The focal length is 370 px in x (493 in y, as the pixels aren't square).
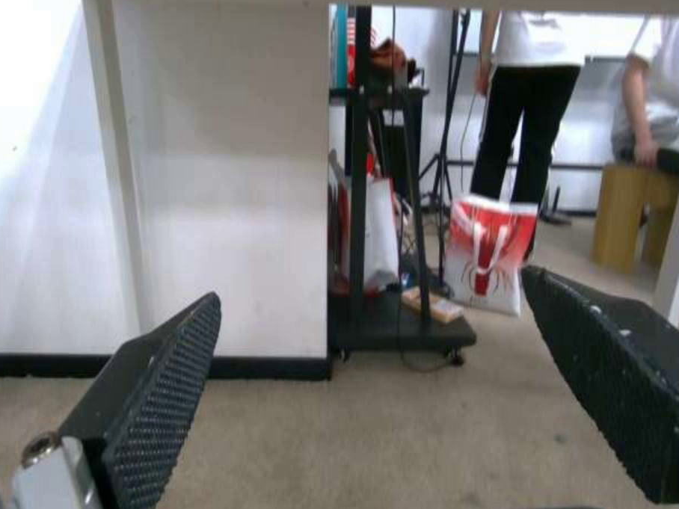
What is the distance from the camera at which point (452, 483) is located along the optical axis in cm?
66.8

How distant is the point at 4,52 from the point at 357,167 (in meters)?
0.79

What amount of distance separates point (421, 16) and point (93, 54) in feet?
7.79

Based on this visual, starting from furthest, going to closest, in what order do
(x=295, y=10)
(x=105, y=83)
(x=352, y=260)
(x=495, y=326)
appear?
(x=495, y=326) → (x=352, y=260) → (x=295, y=10) → (x=105, y=83)

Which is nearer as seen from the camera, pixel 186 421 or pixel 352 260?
pixel 186 421

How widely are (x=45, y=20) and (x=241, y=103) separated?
0.42 meters

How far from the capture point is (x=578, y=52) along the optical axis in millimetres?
1527

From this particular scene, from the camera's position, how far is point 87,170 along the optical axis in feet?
2.67

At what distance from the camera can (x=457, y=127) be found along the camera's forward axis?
278.2cm

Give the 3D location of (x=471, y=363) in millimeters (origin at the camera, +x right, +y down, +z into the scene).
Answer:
(374, 231, 1018)

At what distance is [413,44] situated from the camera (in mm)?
2618

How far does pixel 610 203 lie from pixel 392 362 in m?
1.49

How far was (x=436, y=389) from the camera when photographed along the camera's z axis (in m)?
0.92

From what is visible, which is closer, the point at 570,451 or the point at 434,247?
the point at 570,451

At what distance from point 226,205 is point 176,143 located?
14.8cm

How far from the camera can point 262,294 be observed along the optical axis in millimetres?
882

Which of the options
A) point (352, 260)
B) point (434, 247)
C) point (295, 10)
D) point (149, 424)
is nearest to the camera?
point (149, 424)

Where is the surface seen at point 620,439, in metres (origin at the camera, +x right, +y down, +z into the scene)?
(0.061, 0.030, 0.078)

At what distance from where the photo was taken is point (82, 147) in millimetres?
803

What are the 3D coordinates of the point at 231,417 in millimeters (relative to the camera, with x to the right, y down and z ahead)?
(-237, 273, 806)

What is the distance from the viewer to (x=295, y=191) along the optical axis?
2.738 ft

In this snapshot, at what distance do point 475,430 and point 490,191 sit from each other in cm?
128.6

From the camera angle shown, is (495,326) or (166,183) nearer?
(166,183)
